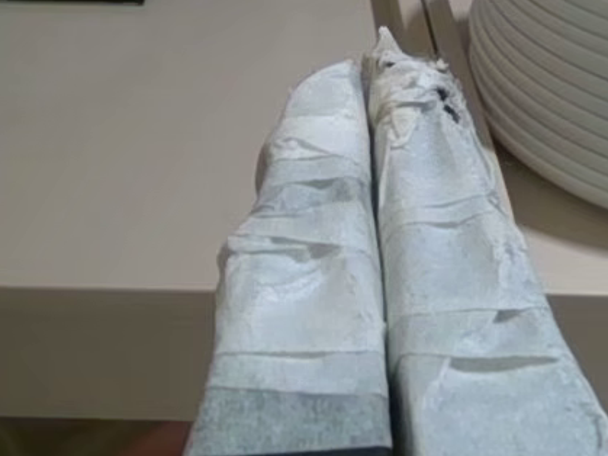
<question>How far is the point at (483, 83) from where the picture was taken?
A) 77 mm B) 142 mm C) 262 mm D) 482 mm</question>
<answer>D) 482 mm</answer>
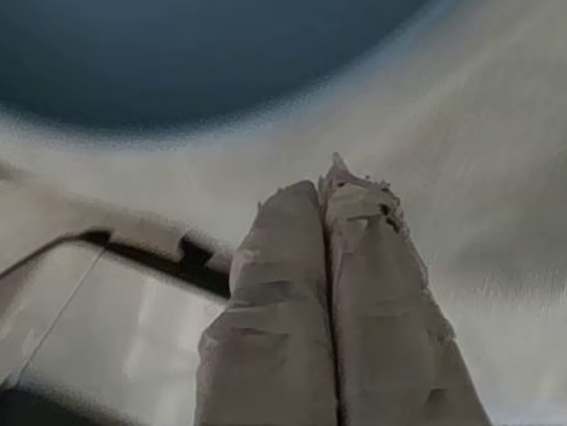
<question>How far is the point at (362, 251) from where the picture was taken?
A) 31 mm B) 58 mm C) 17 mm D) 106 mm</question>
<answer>D) 106 mm</answer>
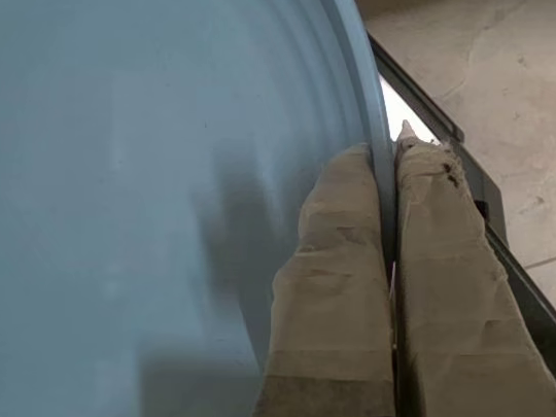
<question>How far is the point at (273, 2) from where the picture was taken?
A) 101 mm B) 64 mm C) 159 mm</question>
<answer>C) 159 mm</answer>
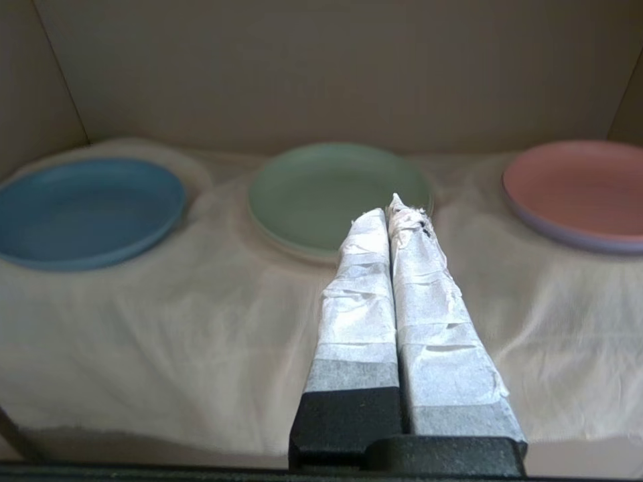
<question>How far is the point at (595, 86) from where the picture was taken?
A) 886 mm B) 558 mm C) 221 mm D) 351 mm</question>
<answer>B) 558 mm</answer>
